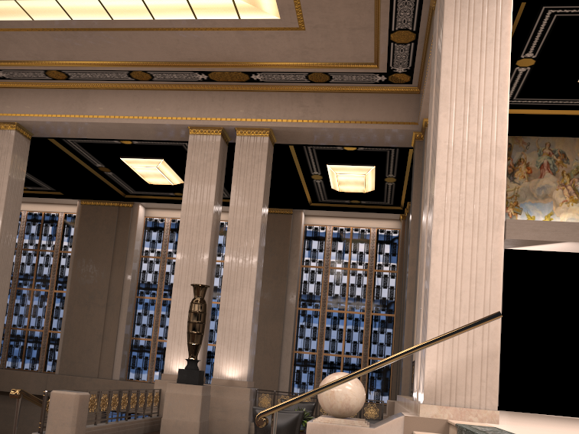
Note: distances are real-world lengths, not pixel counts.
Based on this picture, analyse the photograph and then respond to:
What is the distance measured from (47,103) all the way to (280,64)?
17.7 feet

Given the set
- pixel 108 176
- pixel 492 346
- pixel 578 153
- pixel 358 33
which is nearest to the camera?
pixel 492 346

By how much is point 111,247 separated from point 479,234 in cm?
1632

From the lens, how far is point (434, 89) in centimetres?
842

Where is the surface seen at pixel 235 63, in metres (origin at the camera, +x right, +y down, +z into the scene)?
(-1.07, -3.02, 13.67)

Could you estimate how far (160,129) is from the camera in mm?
14878

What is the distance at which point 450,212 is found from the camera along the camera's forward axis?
275 inches

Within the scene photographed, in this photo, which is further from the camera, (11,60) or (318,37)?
(11,60)

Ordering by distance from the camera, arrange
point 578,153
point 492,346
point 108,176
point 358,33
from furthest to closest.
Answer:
1. point 108,176
2. point 578,153
3. point 358,33
4. point 492,346

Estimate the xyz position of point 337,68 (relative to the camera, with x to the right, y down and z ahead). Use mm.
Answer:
(922, -2861, 13434)

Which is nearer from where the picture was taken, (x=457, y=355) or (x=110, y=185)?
(x=457, y=355)

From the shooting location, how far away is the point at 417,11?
11276 millimetres

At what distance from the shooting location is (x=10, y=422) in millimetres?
20607

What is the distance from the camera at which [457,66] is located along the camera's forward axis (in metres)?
7.35

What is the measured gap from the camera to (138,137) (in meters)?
15.5

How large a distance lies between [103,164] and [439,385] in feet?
45.2

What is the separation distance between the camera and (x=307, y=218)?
70.2 ft

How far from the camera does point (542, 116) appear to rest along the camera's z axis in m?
12.9

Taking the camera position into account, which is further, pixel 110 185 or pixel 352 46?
pixel 110 185

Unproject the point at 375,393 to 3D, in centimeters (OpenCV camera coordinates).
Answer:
(256, 528, 1985)

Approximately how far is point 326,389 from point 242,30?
26.7 feet

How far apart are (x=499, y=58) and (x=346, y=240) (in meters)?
14.0

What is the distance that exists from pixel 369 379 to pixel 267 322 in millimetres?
3517
